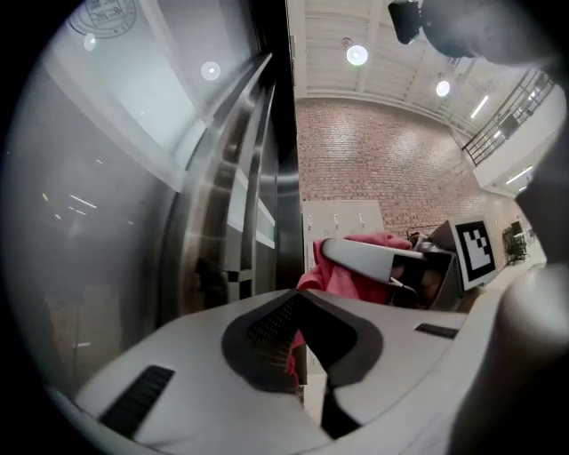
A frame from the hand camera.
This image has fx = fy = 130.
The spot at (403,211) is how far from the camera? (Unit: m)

Approx. 1.806 meters

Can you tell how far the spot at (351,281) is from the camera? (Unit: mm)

Approx. 130 millimeters

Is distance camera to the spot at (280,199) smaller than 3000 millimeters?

Yep

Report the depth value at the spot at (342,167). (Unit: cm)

Approx. 208.9 centimeters

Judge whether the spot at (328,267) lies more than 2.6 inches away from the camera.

Yep

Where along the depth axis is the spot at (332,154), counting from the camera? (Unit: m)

Approx. 2.190 meters

